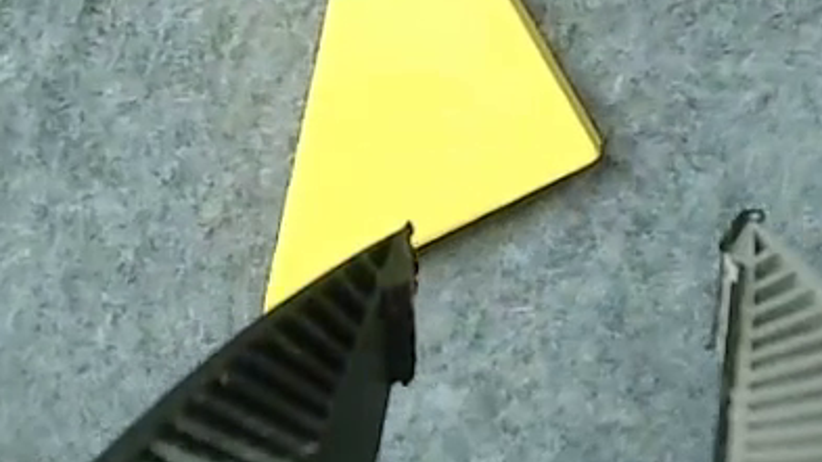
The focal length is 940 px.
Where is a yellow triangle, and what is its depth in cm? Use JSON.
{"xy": [442, 118], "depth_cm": 16.1}
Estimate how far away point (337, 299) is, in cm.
11.3
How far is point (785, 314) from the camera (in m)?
0.10
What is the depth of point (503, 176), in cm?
16.2
